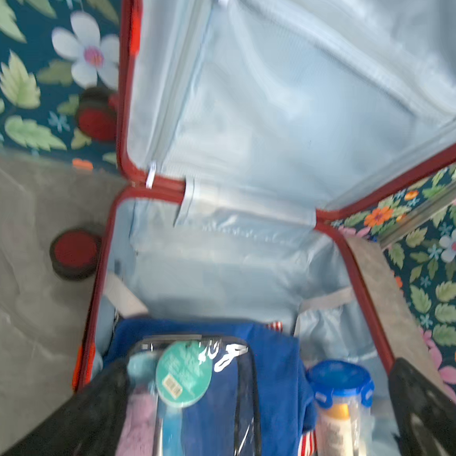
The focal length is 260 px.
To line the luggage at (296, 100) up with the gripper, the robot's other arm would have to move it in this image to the left.
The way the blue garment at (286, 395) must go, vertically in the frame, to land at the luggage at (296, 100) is up.
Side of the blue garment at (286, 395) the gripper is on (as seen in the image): left
